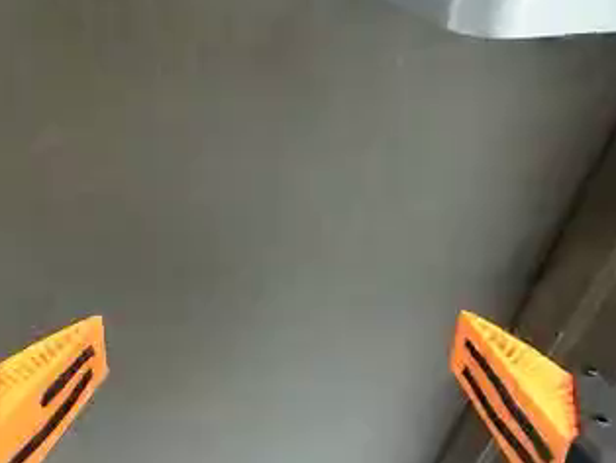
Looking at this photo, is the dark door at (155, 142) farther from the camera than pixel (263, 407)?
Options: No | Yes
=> No
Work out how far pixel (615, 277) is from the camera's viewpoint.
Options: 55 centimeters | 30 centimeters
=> 30 centimeters
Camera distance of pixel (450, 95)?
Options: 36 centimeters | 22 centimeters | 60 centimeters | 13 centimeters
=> 22 centimeters
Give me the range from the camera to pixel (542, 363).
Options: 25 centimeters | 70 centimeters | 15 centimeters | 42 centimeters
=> 15 centimeters
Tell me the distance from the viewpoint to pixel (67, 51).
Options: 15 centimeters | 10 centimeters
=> 15 centimeters
